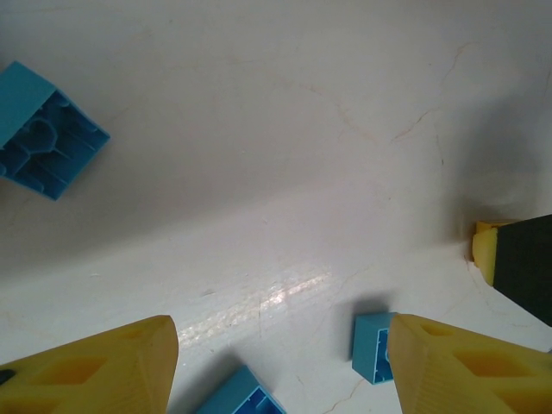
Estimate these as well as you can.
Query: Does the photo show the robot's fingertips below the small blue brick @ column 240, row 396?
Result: No.
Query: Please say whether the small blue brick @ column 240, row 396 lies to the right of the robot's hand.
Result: No
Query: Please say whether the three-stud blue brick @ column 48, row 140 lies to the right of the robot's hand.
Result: No
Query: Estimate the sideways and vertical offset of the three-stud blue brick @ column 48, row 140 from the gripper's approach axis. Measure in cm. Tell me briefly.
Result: You'd move 8.2 cm left and 4.2 cm up.
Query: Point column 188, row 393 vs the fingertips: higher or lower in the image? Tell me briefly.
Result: Point column 188, row 393 is lower in the image.
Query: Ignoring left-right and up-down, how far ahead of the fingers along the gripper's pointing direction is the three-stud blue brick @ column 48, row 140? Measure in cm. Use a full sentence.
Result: Ignoring sideways offset, the three-stud blue brick @ column 48, row 140 is ahead of the fingertips along the tool axis by 4.7 cm.
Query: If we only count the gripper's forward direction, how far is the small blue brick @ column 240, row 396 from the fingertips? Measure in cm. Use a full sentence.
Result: In the gripper's forward direction, the gap from the tips to the small blue brick @ column 240, row 396 measures 3.1 cm.
